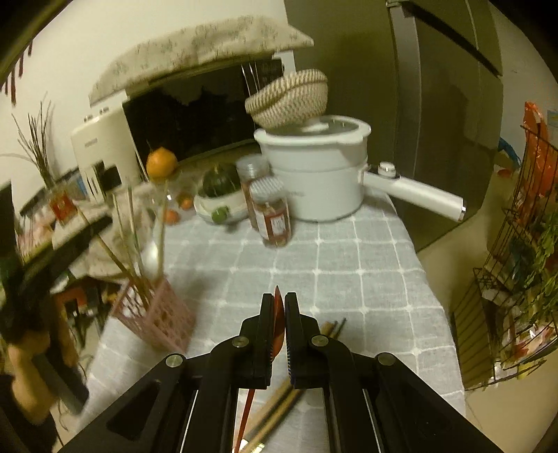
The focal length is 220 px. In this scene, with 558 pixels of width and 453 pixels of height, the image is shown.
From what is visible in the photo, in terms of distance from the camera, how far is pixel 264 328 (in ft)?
0.294

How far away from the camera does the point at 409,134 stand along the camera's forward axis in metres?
0.383

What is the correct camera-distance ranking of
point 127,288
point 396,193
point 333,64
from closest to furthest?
point 127,288
point 396,193
point 333,64

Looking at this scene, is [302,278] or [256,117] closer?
[302,278]

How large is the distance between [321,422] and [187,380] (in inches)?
8.06

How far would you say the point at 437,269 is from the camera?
0.649 metres

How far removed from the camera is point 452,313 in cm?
50.8

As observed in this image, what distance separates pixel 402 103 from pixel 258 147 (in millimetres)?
428

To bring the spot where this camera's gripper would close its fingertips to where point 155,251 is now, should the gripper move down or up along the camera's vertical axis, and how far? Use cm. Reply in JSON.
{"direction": "up", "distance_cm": 2.9}

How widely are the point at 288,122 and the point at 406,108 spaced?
28.2 centimetres

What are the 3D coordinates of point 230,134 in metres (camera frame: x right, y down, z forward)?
(-0.139, -0.305, 0.525)

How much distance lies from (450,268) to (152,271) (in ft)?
3.004

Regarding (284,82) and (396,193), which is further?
(396,193)

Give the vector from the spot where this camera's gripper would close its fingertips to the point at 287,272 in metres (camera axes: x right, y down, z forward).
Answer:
(0.010, 0.008, 0.226)

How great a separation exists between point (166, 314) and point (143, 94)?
1.720ft

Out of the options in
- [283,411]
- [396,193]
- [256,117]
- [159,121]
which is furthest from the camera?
[159,121]

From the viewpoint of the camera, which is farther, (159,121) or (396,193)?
(159,121)

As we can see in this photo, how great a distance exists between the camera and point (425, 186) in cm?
30.3

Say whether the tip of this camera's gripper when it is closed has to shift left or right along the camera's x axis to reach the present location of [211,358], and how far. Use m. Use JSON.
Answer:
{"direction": "left", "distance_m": 0.027}

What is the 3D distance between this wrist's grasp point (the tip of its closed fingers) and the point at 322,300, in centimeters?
19.2

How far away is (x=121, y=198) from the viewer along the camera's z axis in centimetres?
52.4

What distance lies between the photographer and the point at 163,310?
0.760ft

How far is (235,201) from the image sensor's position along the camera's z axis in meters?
0.430

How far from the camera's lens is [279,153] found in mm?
343

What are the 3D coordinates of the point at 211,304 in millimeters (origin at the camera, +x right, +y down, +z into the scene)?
(-111, 95, 324)

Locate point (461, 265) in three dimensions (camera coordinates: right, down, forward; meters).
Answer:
(0.729, 0.081, 0.637)

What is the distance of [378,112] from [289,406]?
0.632 m
